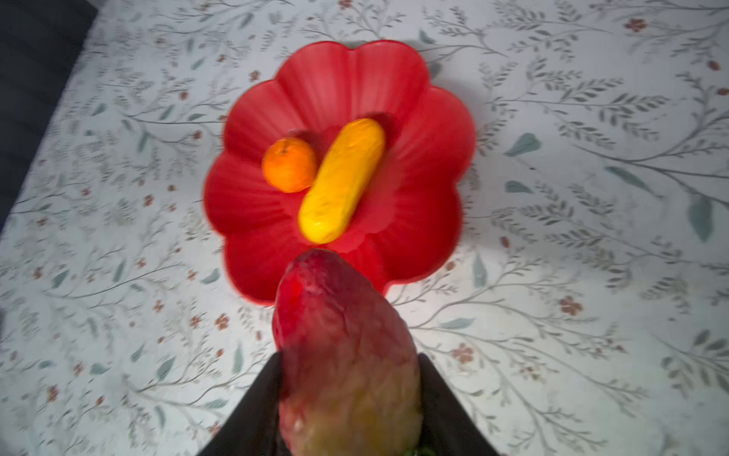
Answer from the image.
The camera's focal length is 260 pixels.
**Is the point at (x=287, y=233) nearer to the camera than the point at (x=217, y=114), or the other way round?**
point at (x=287, y=233)

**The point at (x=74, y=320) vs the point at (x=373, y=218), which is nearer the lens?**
point at (x=373, y=218)

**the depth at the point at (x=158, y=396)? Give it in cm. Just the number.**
27.6

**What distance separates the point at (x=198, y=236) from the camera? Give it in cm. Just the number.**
30.9

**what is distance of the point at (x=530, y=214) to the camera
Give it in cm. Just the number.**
22.7

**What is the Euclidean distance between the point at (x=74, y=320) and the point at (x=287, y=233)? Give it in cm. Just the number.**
31.5

